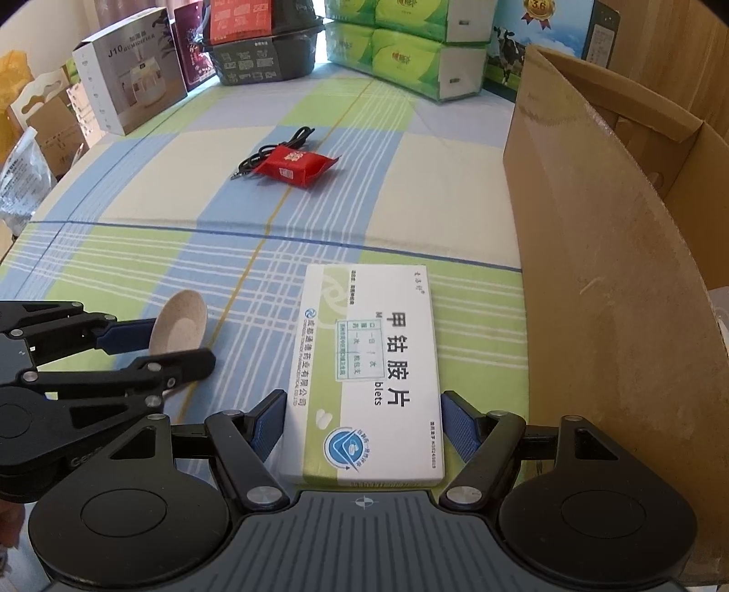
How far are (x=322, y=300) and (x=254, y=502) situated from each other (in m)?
0.113

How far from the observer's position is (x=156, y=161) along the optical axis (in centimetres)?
32.1

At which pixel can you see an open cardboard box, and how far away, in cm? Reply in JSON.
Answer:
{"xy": [592, 228], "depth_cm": 11.2}

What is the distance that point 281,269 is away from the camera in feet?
0.741

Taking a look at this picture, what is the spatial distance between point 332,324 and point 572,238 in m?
0.118

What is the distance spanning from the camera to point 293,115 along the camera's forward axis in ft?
1.156

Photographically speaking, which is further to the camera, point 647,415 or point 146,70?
point 146,70

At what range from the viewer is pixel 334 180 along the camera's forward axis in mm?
276

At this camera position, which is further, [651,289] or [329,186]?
[329,186]

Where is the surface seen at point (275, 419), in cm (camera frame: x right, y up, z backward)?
(-3.3, -3.9, -12.0)

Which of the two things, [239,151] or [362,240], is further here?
[239,151]

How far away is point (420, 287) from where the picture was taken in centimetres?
16.4

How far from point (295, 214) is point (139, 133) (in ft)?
1.185

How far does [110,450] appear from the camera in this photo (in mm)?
60

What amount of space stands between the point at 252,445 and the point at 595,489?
93mm

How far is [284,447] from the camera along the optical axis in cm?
12.2

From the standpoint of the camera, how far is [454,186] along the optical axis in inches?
10.62

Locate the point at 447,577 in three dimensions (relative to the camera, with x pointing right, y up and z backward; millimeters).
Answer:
(12, -38, -38)
